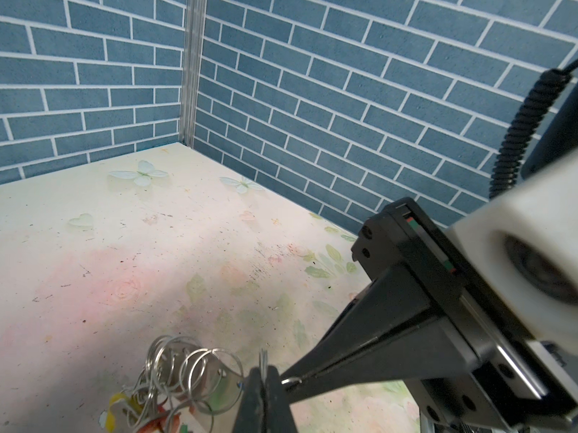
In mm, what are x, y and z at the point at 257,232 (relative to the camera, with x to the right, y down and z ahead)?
(-69, 33, 494)

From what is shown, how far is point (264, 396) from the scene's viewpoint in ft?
0.236

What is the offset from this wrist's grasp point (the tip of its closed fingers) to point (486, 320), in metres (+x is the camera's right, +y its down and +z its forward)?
(0.083, -0.022, 0.006)

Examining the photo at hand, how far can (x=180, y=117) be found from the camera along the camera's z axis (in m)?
0.715

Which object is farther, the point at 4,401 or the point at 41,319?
the point at 41,319

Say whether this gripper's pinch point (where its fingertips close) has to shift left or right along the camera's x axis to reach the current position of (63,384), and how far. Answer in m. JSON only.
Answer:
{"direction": "left", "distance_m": 0.208}

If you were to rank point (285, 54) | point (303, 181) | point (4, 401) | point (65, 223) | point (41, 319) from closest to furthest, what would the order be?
point (4, 401) → point (41, 319) → point (65, 223) → point (285, 54) → point (303, 181)

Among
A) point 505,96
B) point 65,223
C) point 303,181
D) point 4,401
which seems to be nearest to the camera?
point 4,401

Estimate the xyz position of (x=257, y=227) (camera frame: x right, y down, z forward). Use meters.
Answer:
(-0.071, 0.025, 0.506)

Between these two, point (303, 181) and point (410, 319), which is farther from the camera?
point (303, 181)

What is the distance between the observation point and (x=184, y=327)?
287 millimetres

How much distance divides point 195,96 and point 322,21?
37.6cm

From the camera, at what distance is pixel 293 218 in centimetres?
58.9

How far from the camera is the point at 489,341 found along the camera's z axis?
90 millimetres

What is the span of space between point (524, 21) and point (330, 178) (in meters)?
0.384

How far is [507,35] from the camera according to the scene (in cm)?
46.7

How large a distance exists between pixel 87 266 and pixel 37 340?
0.103m

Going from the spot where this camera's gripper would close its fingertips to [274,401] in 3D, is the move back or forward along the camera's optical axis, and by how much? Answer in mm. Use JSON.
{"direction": "back", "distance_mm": 20}

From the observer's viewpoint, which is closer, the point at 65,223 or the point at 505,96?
the point at 65,223

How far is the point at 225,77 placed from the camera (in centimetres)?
66.0

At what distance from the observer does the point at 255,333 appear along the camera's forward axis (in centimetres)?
31.6

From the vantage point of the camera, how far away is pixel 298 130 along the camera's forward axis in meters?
0.644

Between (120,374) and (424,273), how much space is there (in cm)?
29.1

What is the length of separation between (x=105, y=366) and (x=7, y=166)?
1.339 ft

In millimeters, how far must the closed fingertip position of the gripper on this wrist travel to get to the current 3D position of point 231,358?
225

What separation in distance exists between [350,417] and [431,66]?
0.566m

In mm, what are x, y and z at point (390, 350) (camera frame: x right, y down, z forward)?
(37, 46, 91)
